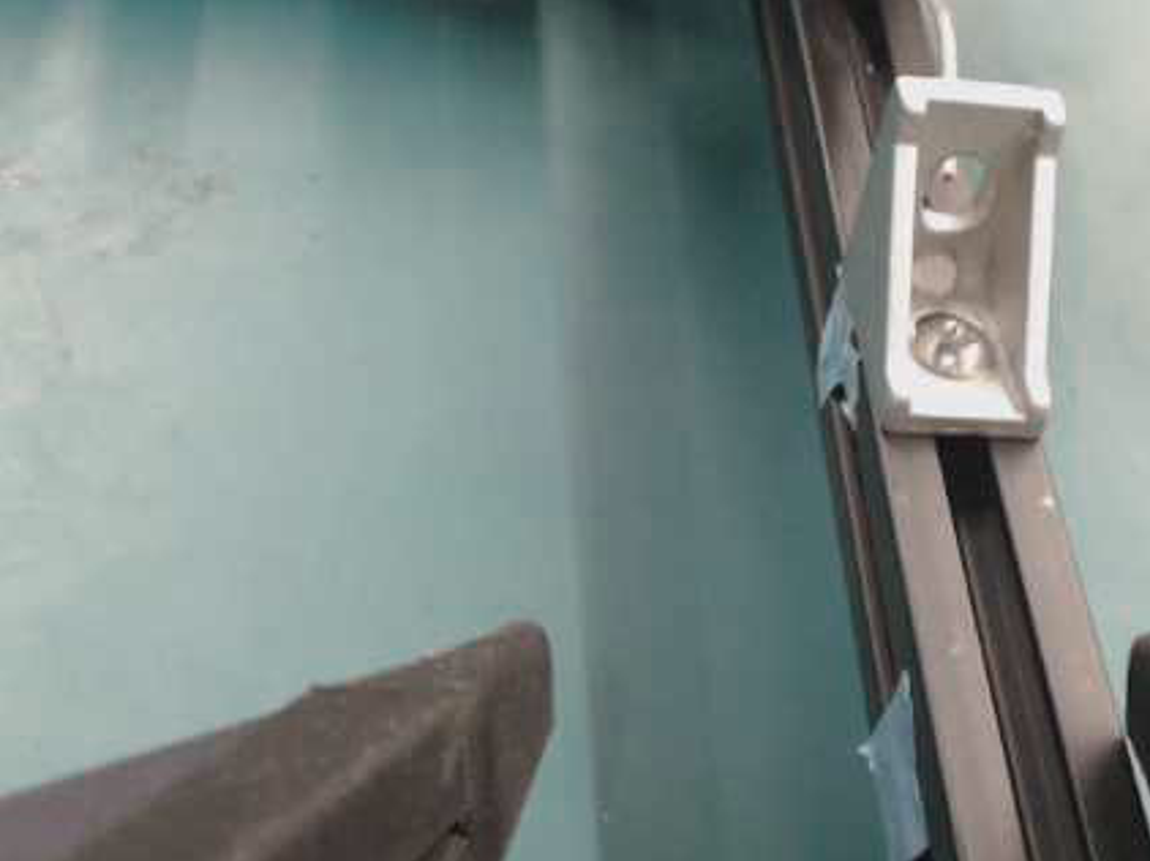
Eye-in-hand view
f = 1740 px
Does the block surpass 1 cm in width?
yes
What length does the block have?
around 3.8 cm
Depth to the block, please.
around 20.0 cm
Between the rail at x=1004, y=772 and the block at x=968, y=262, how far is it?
around 6.7 cm
